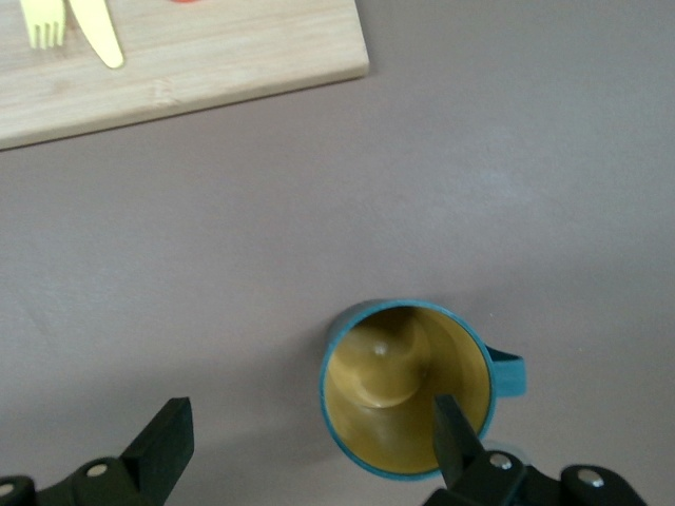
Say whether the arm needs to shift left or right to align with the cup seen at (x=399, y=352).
Right
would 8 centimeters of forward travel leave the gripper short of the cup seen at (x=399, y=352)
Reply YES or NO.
YES
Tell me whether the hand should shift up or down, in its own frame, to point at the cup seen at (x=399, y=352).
Down
